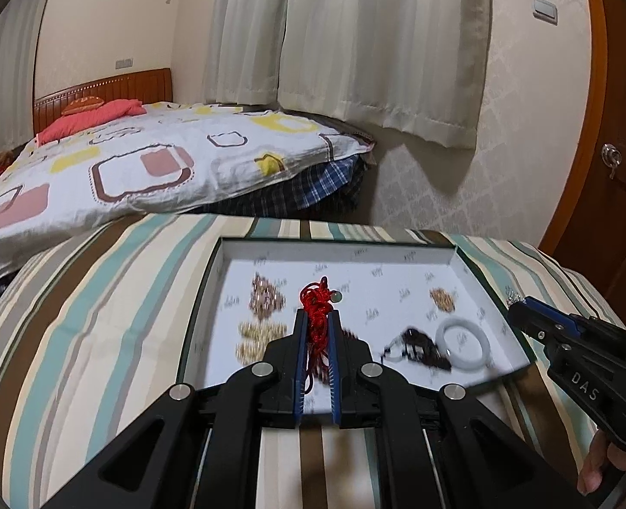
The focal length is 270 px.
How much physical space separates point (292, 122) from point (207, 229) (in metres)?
0.716

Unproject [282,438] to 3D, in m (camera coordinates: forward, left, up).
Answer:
(0.164, 0.023, -0.138)

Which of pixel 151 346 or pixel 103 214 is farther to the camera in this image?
pixel 103 214

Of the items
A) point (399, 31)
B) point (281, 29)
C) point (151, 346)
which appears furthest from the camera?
point (281, 29)

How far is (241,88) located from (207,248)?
3.725 ft

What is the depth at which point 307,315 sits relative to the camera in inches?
4.68

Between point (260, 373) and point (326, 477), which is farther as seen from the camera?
point (326, 477)

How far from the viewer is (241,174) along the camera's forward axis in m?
0.633

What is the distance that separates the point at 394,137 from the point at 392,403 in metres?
0.986

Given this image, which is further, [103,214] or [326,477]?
[103,214]

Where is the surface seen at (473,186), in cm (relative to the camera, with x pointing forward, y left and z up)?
(76.4, -54.2, 22.9)

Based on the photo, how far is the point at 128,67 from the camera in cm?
149.9

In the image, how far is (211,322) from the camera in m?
0.244

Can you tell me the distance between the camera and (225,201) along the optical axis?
62.0cm

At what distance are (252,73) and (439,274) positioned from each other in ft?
3.931

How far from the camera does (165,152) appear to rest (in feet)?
1.907

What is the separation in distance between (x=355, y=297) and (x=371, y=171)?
834 millimetres

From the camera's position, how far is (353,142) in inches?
35.12

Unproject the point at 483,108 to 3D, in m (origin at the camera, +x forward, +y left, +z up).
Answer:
(0.624, -0.540, 0.464)

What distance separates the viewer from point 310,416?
0.160m

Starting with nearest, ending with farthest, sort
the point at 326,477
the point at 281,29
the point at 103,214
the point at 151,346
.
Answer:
the point at 326,477 < the point at 151,346 < the point at 103,214 < the point at 281,29

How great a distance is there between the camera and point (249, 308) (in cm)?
26.8

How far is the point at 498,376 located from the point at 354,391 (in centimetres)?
19.6
